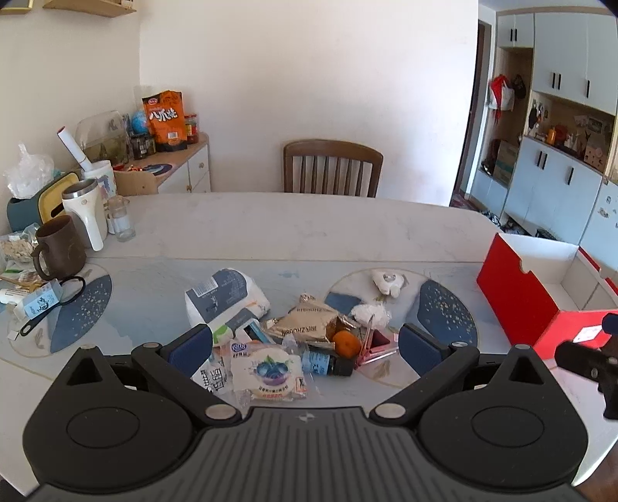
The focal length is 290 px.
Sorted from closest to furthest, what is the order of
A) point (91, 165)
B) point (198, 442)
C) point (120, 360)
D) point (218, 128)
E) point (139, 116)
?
point (198, 442) < point (120, 360) < point (91, 165) < point (139, 116) < point (218, 128)

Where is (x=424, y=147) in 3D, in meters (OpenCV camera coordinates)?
(0.584, -0.525, 1.263)

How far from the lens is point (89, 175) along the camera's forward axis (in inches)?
23.15

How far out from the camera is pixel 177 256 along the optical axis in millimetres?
515

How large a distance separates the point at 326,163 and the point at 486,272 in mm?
949

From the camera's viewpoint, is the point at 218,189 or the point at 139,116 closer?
the point at 139,116

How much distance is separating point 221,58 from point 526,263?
4.430ft

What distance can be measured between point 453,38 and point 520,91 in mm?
1865

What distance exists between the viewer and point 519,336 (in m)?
0.341

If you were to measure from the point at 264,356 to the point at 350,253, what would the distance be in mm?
311

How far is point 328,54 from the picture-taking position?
1.066 meters

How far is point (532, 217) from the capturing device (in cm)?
189.2

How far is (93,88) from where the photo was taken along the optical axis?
2.403ft

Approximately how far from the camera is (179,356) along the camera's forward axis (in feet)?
0.317

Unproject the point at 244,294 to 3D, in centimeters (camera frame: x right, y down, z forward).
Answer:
(-8.4, 5.5, 39.7)

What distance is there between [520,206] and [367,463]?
2799mm

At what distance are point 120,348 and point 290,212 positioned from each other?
484mm

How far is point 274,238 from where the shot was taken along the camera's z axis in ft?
1.925

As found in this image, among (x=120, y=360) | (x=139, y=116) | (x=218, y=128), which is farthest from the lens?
(x=218, y=128)

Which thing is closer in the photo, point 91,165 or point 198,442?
point 198,442

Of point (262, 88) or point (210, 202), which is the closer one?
point (210, 202)

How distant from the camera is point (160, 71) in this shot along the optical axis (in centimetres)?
103.3

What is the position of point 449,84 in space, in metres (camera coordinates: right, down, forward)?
(0.682, -0.807, 1.070)
